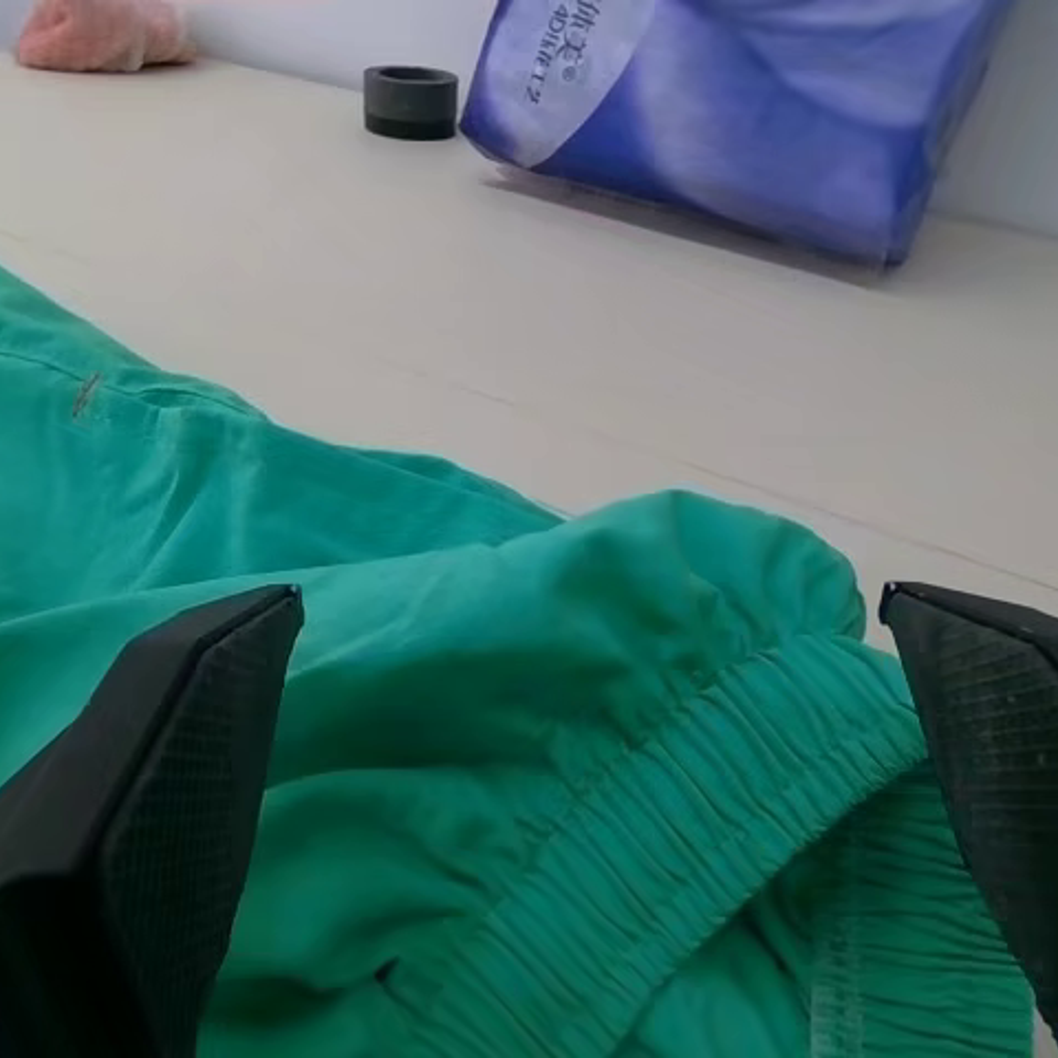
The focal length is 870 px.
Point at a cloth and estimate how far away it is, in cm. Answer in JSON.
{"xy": [69, 34], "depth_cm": 63.0}
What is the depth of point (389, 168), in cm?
51.2
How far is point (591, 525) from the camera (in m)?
0.15
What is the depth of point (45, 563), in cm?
18.5
